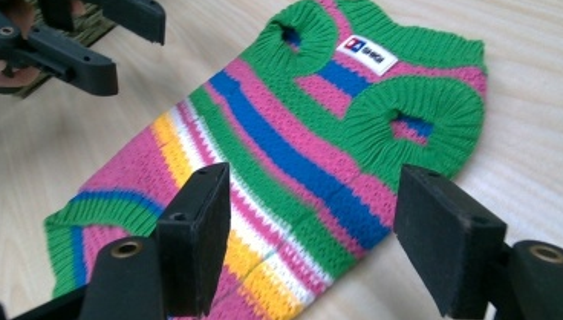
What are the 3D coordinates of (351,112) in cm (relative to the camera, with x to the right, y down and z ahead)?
(3.7, -2.5, 17.9)

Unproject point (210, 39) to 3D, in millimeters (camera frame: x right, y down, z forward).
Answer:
(-58, -98, 270)

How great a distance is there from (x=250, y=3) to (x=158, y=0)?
0.119 metres

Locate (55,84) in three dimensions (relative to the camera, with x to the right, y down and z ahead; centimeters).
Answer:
(-22.2, -7.4, 32.5)

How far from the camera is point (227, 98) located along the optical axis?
217 mm

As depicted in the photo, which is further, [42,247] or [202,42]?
[202,42]

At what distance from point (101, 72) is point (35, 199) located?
0.489 feet

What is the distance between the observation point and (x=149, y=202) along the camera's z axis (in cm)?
19.8

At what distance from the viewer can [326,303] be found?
0.145 meters

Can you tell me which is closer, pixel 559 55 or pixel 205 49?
pixel 559 55

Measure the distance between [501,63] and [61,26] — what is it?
0.903 feet

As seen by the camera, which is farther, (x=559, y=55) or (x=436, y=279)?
(x=559, y=55)

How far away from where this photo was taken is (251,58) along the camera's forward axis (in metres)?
0.223

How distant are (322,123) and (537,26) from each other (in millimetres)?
123

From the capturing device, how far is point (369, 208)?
0.484ft

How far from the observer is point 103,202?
21.2cm

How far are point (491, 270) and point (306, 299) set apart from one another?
8.7 centimetres

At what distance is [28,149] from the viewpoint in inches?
11.32

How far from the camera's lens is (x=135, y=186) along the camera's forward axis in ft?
0.676

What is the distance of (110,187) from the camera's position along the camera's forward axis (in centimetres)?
21.5

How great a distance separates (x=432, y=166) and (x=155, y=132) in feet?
0.565

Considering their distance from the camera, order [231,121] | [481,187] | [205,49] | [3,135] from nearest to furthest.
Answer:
[481,187] < [231,121] < [205,49] < [3,135]

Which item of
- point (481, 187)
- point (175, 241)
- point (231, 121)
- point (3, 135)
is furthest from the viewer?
point (3, 135)
